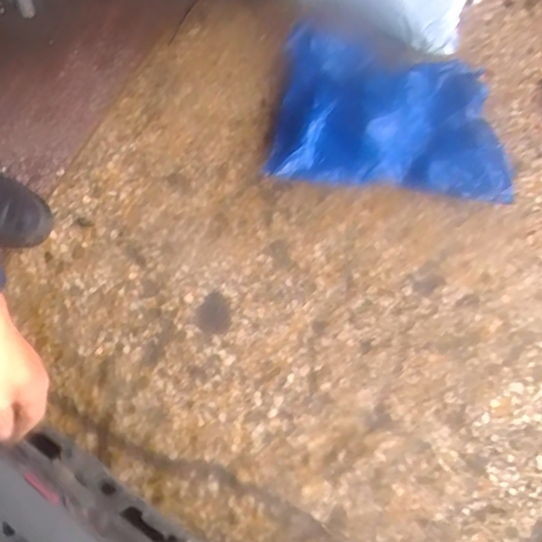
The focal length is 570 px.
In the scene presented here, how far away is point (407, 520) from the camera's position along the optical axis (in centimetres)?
81.9

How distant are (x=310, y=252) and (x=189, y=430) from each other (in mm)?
327

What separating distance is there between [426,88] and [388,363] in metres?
0.437

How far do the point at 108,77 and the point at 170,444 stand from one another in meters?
0.615

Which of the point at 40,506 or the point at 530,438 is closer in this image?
the point at 40,506

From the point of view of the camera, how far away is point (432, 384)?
33.81 inches

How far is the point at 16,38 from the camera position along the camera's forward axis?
1.019 metres

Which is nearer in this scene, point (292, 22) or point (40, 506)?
point (40, 506)

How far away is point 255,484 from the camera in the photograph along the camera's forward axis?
0.830 m

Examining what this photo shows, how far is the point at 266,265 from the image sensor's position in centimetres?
89.8

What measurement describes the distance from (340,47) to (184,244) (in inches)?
16.63

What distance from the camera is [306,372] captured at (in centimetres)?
86.5

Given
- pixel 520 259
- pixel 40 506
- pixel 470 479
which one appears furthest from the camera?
pixel 520 259

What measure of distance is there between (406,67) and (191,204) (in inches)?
16.46

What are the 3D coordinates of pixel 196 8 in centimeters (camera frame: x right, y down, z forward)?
(-12.7, -44.9, 97.8)

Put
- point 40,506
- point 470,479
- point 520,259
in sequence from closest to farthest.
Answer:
point 40,506 < point 470,479 < point 520,259

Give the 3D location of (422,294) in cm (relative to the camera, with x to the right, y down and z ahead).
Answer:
(23.2, 3.6, 87.9)

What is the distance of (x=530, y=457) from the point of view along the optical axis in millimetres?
832

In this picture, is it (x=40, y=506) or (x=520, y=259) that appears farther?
(x=520, y=259)

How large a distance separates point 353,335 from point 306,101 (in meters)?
0.378

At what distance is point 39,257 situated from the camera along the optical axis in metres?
0.906

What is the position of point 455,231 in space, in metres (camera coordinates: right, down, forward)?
(0.298, -0.063, 0.925)

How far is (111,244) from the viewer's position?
90.7 cm
